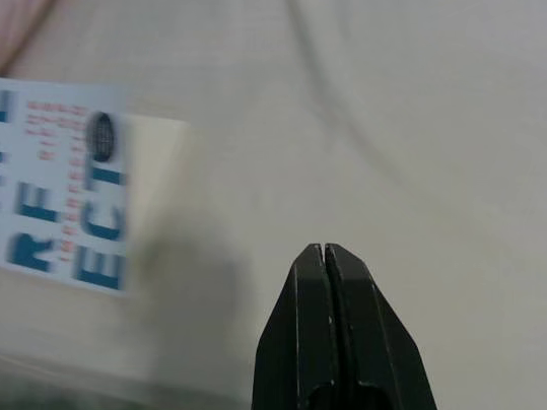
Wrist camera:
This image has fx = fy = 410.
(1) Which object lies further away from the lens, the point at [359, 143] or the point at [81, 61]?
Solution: point at [81, 61]
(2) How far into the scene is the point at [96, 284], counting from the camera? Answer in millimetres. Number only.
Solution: 312
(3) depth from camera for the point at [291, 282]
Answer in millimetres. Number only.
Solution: 86
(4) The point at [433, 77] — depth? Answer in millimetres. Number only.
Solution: 369
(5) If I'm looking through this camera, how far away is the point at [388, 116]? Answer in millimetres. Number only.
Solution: 353
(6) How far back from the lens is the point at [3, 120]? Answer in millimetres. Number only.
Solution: 344
